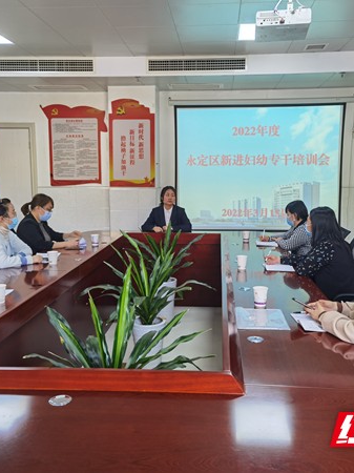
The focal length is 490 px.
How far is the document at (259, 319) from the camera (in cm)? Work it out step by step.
Edge pixels: (235, 318), (286, 319)
Actual size ~ 22.1 cm
Size in pixels = sqrt((286 - 235)**2 + (319 - 318)**2) = 51 px
Distance = focal length * actual size / size in pixels = 490 * 22.1 / 51 = 212.3 cm
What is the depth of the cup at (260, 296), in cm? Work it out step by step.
Edge pixels: (260, 285), (260, 307)
Actual size ~ 11.1 cm
Size in pixels = 307 - 285 = 22 px
Distance = focal length * actual size / size in pixels = 490 * 11.1 / 22 = 247.2 cm
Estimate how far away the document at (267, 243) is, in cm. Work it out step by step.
Edge pixels: (255, 243), (277, 244)
Actual size ~ 19.8 cm
Size in pixels = sqrt((277 - 255)**2 + (244 - 243)**2) = 22 px
Distance = focal length * actual size / size in pixels = 490 * 19.8 / 22 = 441.0 cm
